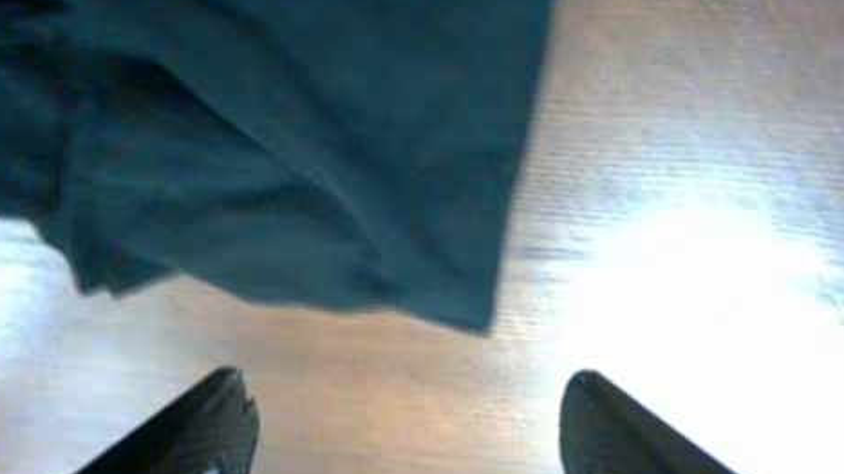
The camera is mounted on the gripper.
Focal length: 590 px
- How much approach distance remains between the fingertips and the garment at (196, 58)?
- Approximately 13 centimeters.
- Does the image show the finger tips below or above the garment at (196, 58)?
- In the image, the finger tips are below the garment at (196, 58).
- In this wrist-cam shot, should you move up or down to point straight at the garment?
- Nudge it up.
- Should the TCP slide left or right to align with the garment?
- I'd say left.
